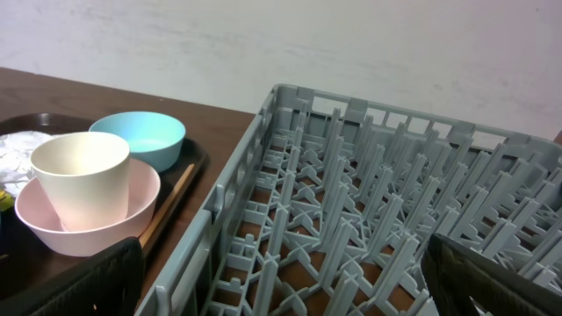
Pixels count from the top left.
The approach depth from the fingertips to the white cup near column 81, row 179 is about 12.6 centimetres.
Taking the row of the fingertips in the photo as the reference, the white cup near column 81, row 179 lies above it.
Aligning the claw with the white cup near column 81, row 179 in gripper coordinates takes 15.9 centimetres left and 4.0 centimetres down.
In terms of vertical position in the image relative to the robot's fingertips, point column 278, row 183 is further up.
